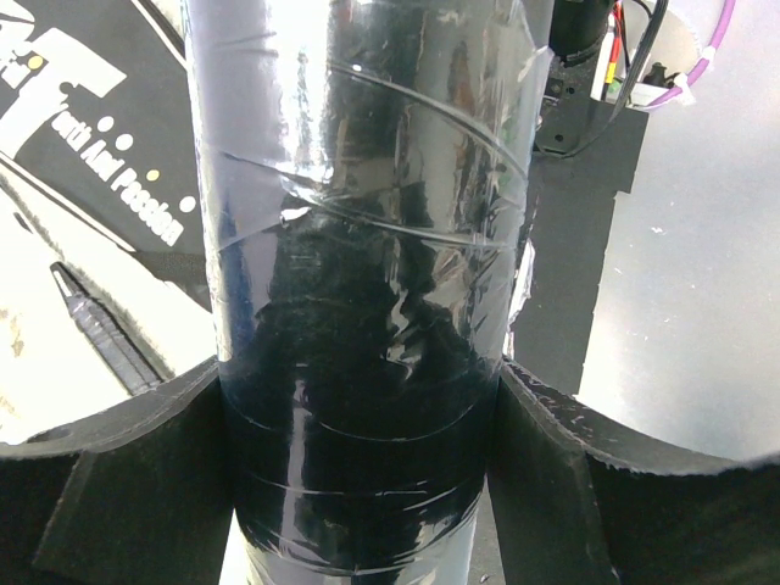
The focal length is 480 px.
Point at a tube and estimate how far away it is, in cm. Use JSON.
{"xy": [363, 127], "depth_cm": 7.5}
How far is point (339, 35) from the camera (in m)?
0.070
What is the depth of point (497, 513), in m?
0.088
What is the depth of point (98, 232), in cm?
33.8
